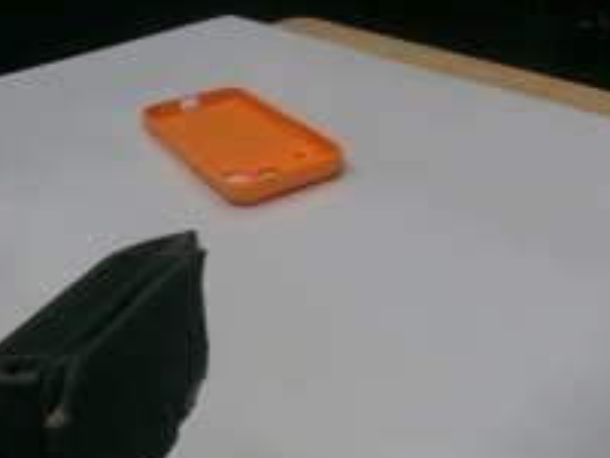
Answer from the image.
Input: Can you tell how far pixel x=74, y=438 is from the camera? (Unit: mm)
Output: I'd say 67 millimetres.
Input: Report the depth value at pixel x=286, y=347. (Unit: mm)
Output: I'd say 269 millimetres.
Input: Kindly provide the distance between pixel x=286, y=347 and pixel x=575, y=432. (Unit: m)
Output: approx 0.115 metres
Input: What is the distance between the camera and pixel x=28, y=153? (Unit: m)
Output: 0.448 metres or so.
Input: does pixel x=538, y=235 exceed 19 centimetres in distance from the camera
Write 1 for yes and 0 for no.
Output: 1
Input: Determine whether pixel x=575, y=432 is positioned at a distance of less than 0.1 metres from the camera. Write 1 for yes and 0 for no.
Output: 0
